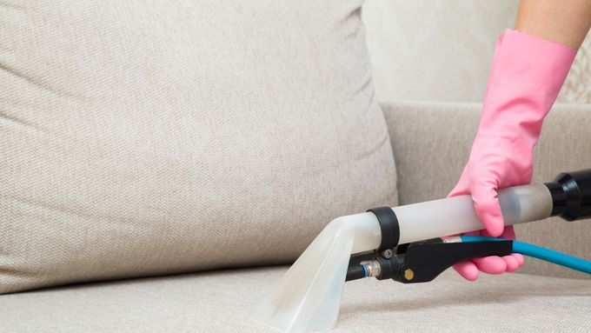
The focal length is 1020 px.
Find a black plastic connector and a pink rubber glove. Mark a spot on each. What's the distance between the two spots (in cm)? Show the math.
Black plastic connector: pixel (387, 227), depth ≈ 101.9 cm
Pink rubber glove: pixel (509, 134), depth ≈ 110.7 cm
Difference in the image plane ≈ 17.0 cm
Depth difference = 110.7 - 101.9 = 8.8 cm
Distance = sqrt(difference in the image plane^2 + depth difference^2) = sqrt(17.0^2 + 8.8^2) = 19.1 cm
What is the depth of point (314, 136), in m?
1.247
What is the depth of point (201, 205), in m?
1.154
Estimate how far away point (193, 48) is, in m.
1.195
